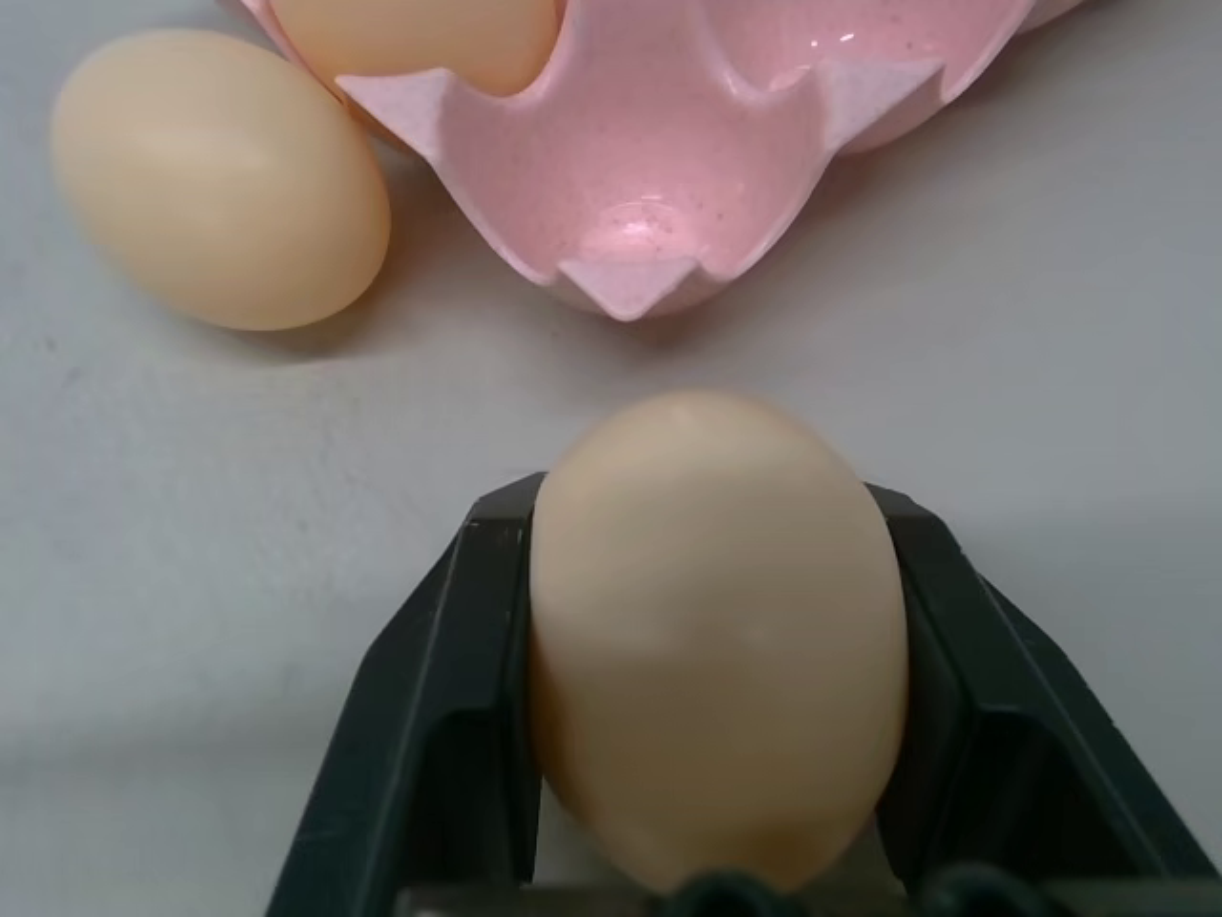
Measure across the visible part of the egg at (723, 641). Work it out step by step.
Real span ~ 3.4 cm
Endpoints: (531, 641), (905, 641)
Apparent span = 905 - 531 = 374 px
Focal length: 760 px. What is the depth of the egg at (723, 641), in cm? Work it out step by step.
Depth = focal length * real span / apparent span = 760 * 3.4 / 374 = 6.9 cm
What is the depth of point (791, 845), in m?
0.064
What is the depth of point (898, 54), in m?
0.122
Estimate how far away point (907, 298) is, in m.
0.118
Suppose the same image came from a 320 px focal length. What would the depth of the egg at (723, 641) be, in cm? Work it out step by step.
Depth = focal length * real span / apparent span = 320 * 3.4 / 374 = 2.9 cm
